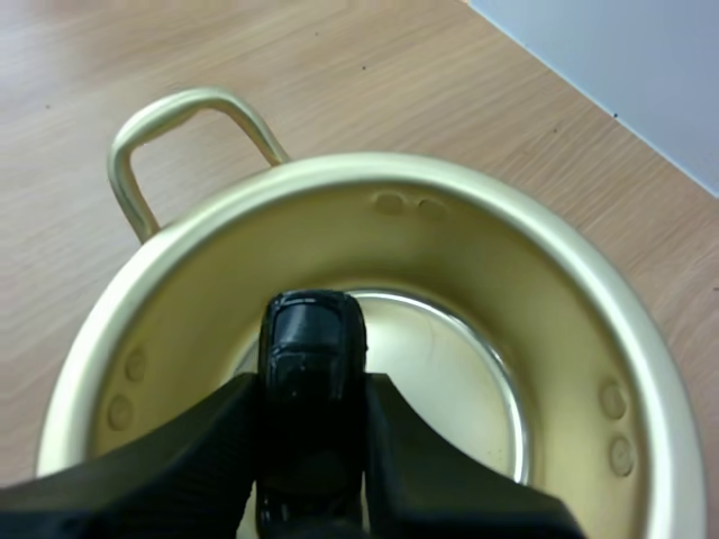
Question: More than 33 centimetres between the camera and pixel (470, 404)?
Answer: No.

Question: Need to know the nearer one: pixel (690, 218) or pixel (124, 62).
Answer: Pixel (690, 218).

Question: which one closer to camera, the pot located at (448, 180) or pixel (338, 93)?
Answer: The pot located at (448, 180).

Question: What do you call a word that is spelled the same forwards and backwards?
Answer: A palindrome

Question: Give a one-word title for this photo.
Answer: Cookware

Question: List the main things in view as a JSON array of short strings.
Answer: ["gold-coloured metal pot with a loop handle", "glossy black object", "dark gripper fingers", "wood-grain surface", "pale blue-grey surface"]

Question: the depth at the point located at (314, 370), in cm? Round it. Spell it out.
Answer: Ten centimetres.

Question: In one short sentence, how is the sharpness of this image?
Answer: The image is somewhat soft, with little fine detail.

